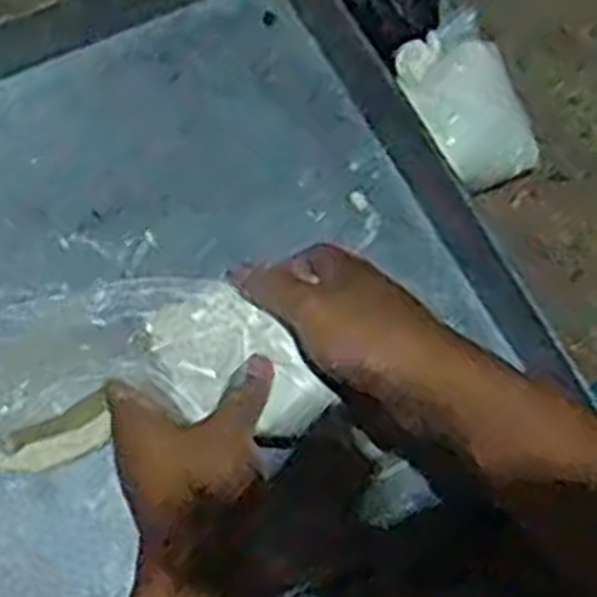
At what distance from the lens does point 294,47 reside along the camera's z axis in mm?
729

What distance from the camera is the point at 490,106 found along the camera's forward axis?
2.327 feet

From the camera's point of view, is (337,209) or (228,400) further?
(337,209)

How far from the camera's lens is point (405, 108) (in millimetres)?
685

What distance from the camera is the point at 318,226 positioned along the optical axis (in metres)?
0.69

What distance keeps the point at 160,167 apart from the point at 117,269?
0.262 ft

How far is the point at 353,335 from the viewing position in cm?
49.1

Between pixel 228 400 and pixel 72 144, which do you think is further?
pixel 72 144

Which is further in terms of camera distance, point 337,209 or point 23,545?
point 337,209

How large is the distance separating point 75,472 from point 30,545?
50mm

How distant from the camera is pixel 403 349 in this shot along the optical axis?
48.1 cm

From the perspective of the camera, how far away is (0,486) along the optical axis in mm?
575

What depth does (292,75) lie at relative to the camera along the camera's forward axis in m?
0.72

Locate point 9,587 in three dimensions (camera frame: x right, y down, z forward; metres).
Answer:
(-0.165, 0.164, 0.553)

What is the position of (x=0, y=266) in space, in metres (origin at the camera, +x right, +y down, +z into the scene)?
(-0.193, -0.021, 0.650)

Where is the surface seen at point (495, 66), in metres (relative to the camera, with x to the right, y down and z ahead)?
(0.127, -0.150, 0.710)

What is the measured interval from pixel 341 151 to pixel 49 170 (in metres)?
0.20

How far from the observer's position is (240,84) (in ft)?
2.36

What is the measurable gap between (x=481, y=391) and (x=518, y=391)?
0.01 m

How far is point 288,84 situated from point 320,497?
0.961 ft

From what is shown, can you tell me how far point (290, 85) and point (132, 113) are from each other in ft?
0.36
